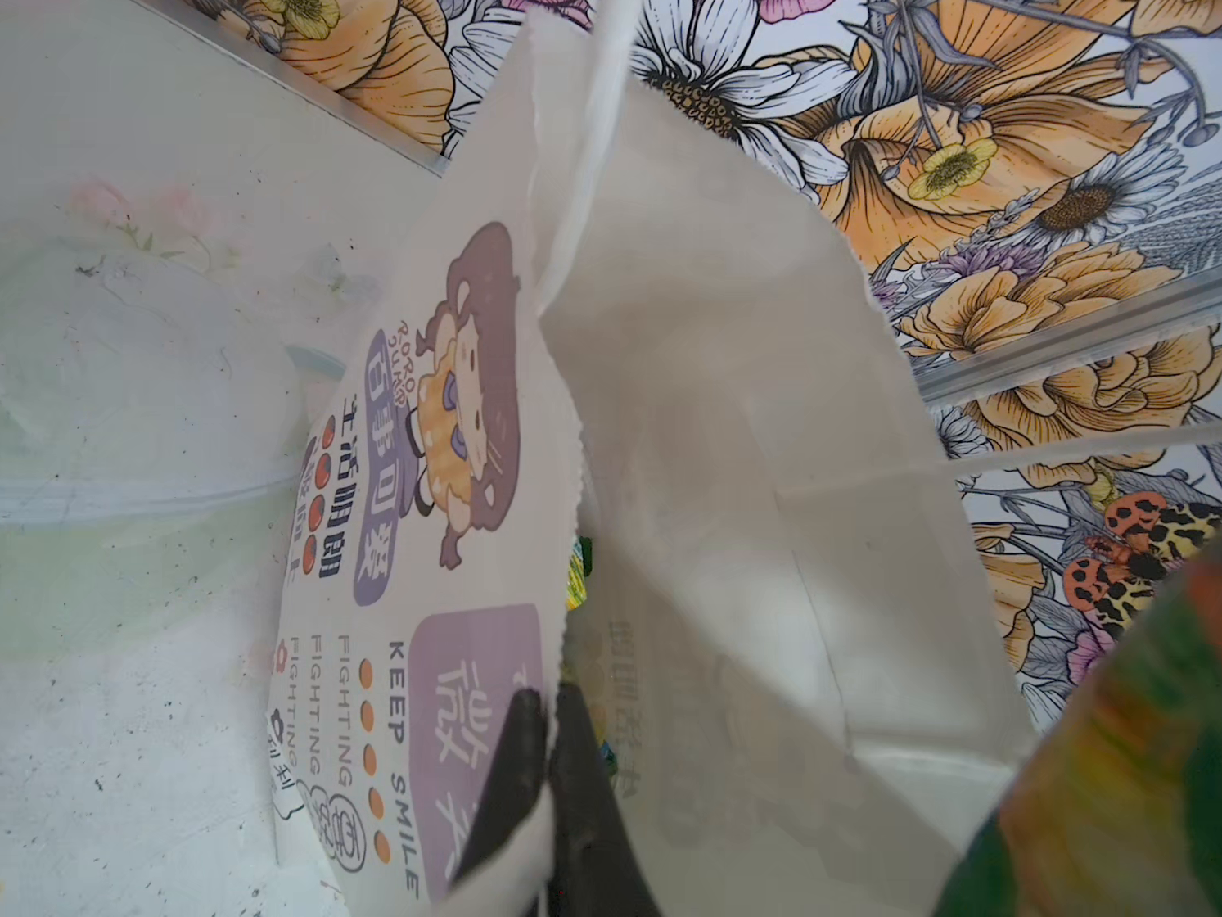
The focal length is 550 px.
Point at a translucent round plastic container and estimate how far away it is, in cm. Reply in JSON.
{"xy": [47, 413], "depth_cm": 26.1}
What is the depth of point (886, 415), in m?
0.182
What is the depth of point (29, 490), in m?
0.249
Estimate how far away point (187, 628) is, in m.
0.266
